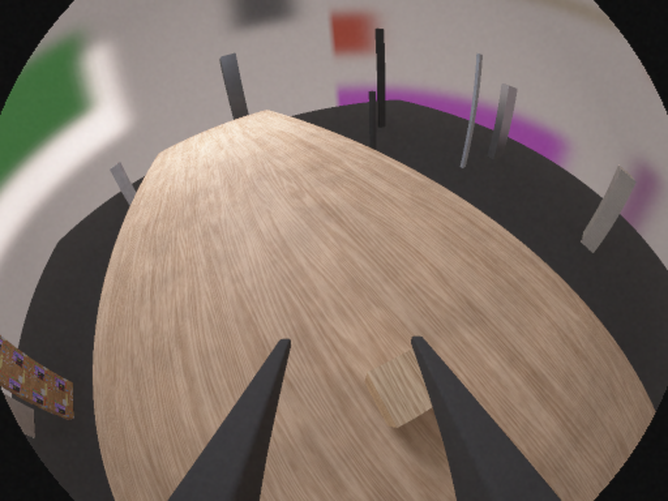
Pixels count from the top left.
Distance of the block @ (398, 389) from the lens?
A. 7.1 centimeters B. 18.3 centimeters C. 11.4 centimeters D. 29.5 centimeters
C
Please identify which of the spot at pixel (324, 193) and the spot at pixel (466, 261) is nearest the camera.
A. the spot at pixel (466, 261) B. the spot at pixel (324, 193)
A
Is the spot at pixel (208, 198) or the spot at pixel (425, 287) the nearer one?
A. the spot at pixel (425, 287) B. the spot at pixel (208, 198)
A
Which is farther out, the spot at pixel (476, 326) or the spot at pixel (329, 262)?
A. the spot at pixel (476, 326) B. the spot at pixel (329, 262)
B
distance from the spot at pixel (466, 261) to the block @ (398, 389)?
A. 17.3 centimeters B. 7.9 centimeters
A
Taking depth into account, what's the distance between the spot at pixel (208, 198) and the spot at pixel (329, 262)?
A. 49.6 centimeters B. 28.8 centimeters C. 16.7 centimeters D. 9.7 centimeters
B
